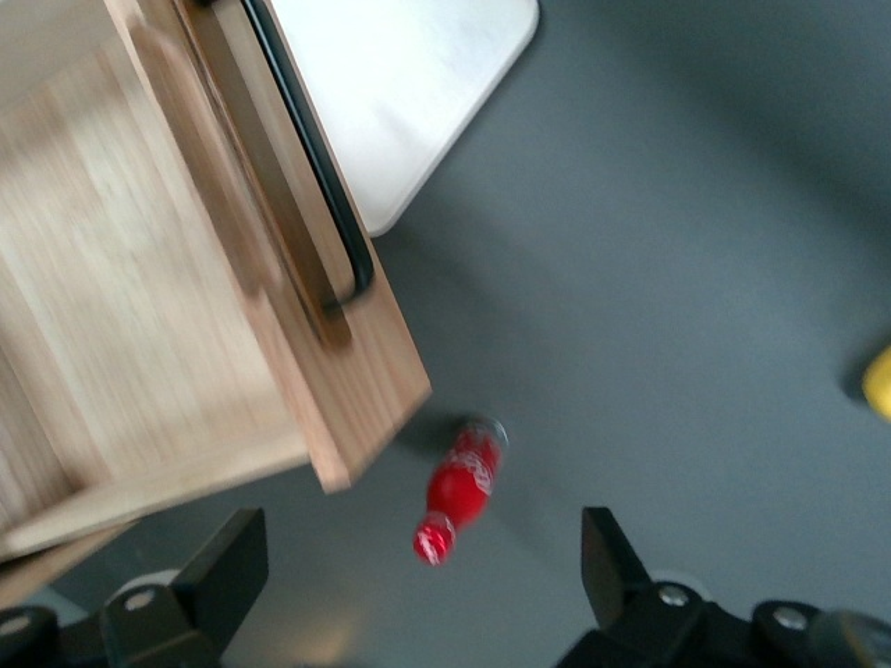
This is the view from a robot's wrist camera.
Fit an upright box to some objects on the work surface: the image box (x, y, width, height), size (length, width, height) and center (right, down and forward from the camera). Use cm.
red soda bottle: [413, 418, 95, 147], [4.7, 3.6, 18.9], [1.9, 12.6, 47.5] cm

